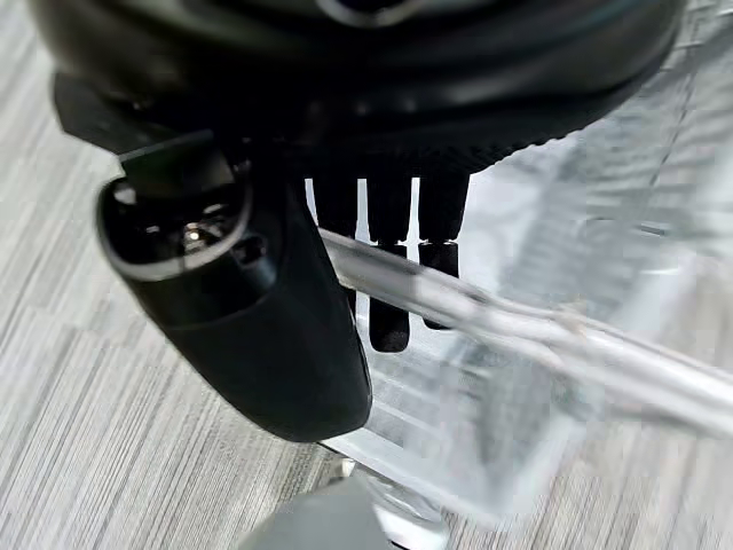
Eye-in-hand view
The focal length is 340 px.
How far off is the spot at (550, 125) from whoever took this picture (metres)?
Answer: Looks like 0.059 m.
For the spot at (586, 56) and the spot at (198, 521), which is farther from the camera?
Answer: The spot at (198, 521), I'd say.
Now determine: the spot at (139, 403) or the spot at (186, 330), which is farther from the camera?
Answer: The spot at (139, 403) lies farther out.
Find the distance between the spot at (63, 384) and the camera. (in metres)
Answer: Roughly 0.650 m.
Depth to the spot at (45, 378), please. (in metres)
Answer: Maybe 0.654 m.
